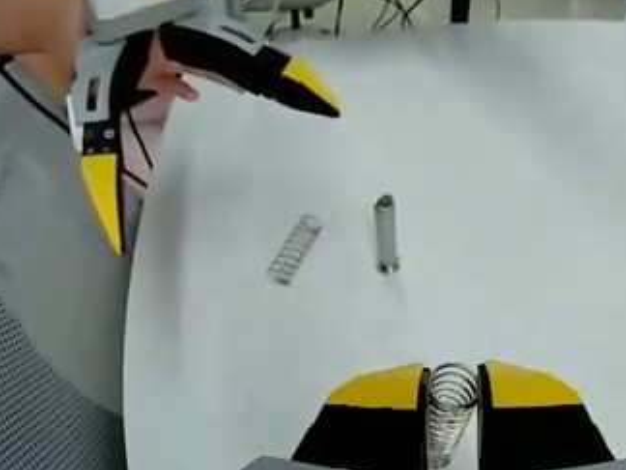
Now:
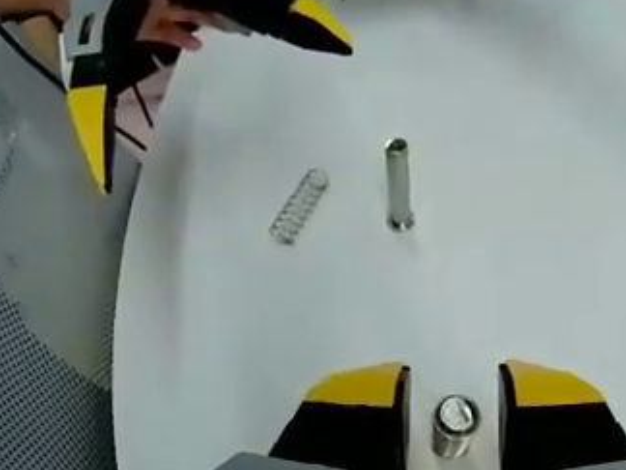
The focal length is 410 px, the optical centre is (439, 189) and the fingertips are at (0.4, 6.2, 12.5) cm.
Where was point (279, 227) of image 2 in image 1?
[276, 268]
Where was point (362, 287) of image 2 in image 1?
[352, 324]
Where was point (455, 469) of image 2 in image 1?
out of view
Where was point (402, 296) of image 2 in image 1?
[390, 333]
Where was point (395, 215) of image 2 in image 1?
[383, 260]
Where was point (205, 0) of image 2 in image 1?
[201, 60]
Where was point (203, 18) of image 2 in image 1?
[199, 73]
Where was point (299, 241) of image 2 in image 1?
[294, 281]
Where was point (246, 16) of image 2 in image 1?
[240, 77]
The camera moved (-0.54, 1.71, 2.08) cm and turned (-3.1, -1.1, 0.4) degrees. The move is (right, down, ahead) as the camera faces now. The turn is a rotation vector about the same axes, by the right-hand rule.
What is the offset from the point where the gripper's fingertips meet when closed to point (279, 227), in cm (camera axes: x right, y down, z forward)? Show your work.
In image 1: (276, 268)
Lens distortion: too large to triangulate
Depth ≈ 22.8 cm
Right of the camera ≈ -9.5 cm
Down from the camera ≈ 2.2 cm
Offset = (right, down, depth) − fingertips = (-9.5, 2.2, 22.8) − (0.4, 6.2, 12.5) = (-9.9, -4.0, 10.3) cm
Between the fingers? no
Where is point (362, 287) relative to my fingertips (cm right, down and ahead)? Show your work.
In image 1: (352, 324)
Lens distortion: too large to triangulate
Depth ≈ 21.1 cm
Right of the camera ≈ -4.1 cm
Down from the camera ≈ 5.2 cm
Offset = (right, down, depth) − fingertips = (-4.1, 5.2, 21.1) − (0.4, 6.2, 12.5) = (-4.5, -1.0, 8.6) cm
Between the fingers? no
